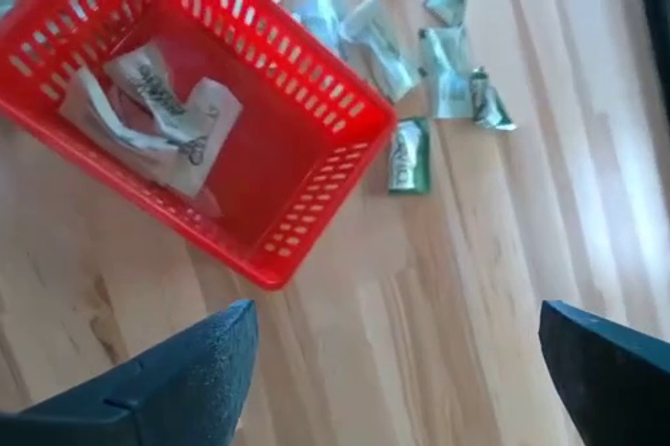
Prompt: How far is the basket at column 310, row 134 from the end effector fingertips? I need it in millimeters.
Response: 183 millimeters, roughly.

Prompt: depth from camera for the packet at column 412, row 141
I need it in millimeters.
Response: Approximately 284 millimeters.

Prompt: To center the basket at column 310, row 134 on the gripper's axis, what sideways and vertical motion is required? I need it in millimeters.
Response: To line the gripper up with the basket at column 310, row 134 in its own frame, it should move 43 millimeters to the left and 24 millimeters up.

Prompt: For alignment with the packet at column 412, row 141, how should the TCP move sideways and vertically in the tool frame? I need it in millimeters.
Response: Jog 20 millimeters to the right and 17 millimeters up.

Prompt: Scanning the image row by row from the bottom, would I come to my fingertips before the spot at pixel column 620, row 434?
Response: No.

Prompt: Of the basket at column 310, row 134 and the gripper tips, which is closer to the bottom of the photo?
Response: The gripper tips are nearer the bottom of the photo than the basket at column 310, row 134.

